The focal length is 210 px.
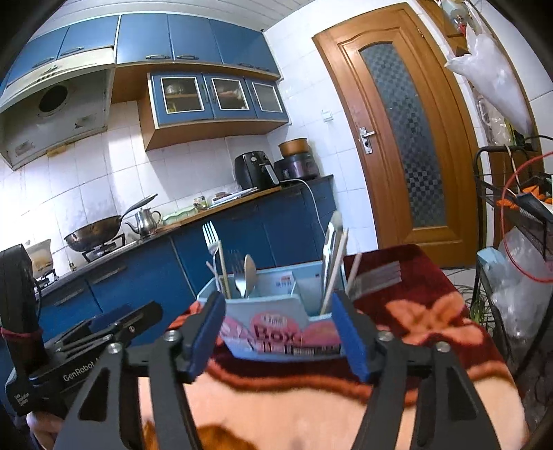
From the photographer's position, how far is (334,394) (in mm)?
182

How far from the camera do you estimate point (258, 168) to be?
1.293m

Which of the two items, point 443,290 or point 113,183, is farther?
point 113,183

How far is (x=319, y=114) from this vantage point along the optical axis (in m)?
1.383

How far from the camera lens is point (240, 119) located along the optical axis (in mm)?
1215

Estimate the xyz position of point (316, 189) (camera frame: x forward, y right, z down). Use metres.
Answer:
(1.425, 0.270, -0.350)

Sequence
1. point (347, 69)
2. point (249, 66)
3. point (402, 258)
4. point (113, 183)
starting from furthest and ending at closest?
point (249, 66)
point (347, 69)
point (113, 183)
point (402, 258)

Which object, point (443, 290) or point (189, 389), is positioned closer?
point (189, 389)

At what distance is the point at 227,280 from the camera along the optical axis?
0.299 m

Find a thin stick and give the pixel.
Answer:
(353, 272)

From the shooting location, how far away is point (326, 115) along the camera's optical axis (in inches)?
53.24

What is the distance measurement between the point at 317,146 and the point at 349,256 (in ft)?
4.151

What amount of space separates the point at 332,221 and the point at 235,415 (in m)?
0.264

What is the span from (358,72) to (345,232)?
139.3cm

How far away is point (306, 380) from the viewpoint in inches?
8.46

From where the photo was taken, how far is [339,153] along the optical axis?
142.8 cm

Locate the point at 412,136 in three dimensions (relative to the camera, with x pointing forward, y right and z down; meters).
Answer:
(0.994, 0.832, -0.639)

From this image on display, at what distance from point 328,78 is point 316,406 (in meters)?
1.739
